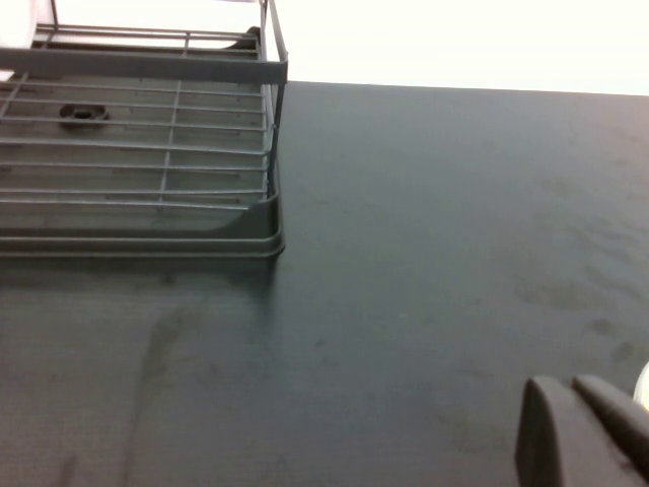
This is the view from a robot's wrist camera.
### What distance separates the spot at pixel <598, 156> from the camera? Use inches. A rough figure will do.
The spot at pixel <598, 156> has a depth from the camera of 22 inches.

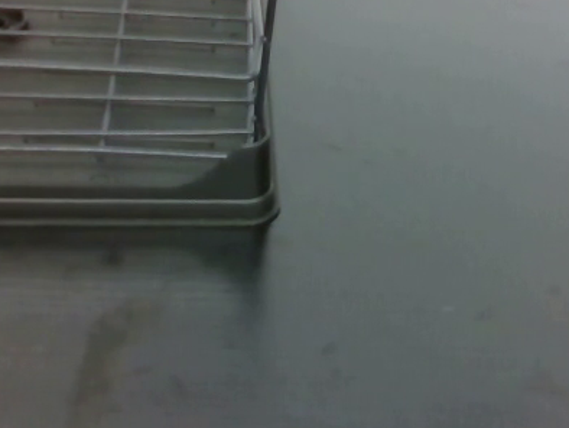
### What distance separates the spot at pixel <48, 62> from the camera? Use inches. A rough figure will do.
The spot at pixel <48, 62> has a depth from the camera of 19 inches.

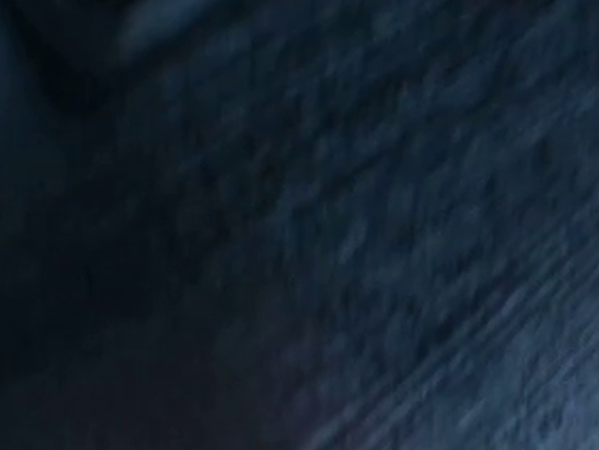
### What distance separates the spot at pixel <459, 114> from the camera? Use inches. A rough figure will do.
The spot at pixel <459, 114> has a depth from the camera of 15 inches.

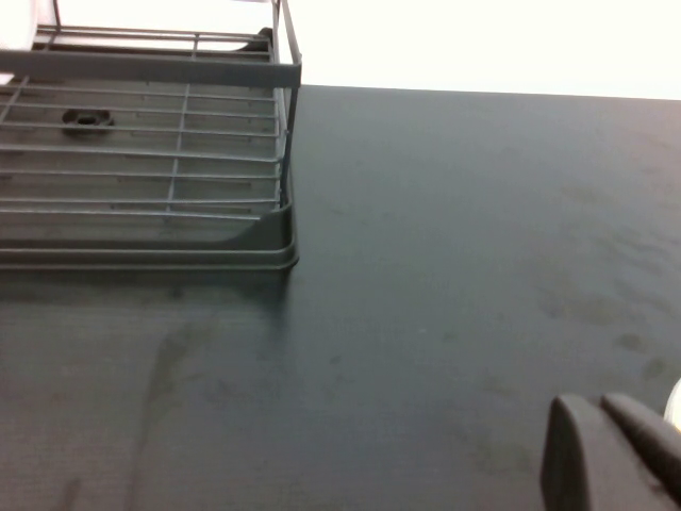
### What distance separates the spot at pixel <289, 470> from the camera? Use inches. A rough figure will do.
The spot at pixel <289, 470> has a depth from the camera of 12 inches.

